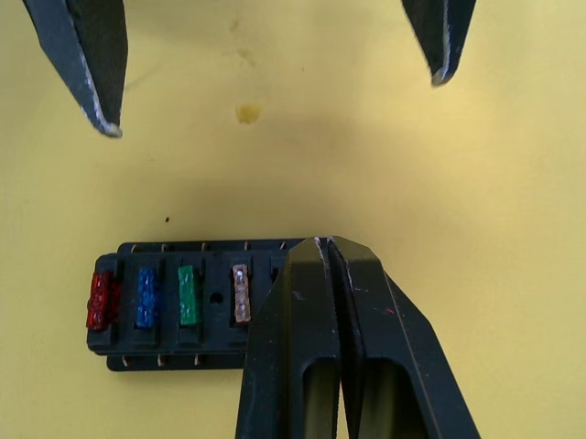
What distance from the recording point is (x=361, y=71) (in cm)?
18.5

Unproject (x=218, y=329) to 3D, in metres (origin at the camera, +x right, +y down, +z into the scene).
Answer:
(-0.029, 0.041, 0.133)

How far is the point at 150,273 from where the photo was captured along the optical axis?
0.134m

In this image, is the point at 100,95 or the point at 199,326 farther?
the point at 199,326

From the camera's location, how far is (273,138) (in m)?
0.177

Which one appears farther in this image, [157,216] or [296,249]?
[157,216]

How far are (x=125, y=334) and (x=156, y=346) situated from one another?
0.039ft

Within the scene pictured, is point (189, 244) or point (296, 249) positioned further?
point (189, 244)

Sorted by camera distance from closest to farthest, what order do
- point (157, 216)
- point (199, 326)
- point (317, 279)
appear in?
point (317, 279), point (199, 326), point (157, 216)

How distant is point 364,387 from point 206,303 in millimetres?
88

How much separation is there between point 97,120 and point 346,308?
69 millimetres

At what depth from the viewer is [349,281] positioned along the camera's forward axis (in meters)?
0.072

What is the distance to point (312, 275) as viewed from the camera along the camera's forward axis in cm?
7.3

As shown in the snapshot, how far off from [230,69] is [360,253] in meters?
0.146

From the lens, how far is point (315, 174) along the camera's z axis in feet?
0.562

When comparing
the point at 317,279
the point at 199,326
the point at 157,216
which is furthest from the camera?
the point at 157,216

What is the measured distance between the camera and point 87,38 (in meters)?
0.075

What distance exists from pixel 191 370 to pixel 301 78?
149 millimetres

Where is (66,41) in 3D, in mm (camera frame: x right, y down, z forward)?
(-48, -37, 73)

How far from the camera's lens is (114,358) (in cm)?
13.8

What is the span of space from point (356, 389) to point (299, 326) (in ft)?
0.047

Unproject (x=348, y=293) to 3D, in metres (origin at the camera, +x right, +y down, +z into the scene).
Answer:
(0.010, 0.014, 0.069)

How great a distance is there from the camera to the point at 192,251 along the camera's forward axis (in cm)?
15.3
